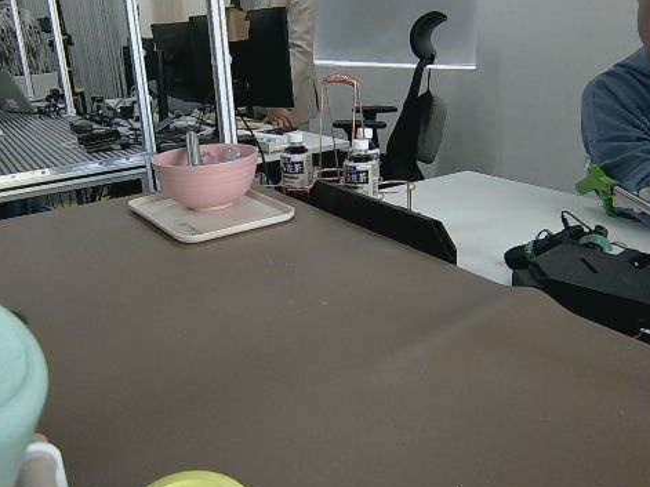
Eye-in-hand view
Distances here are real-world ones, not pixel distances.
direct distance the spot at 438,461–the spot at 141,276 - 53.6 centimetres
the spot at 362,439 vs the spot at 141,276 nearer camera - the spot at 362,439
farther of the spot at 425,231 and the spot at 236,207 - the spot at 236,207
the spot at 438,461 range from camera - 49.3 centimetres
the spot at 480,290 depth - 78.4 centimetres
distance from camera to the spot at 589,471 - 47.4 centimetres
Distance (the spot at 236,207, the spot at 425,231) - 40.9 centimetres
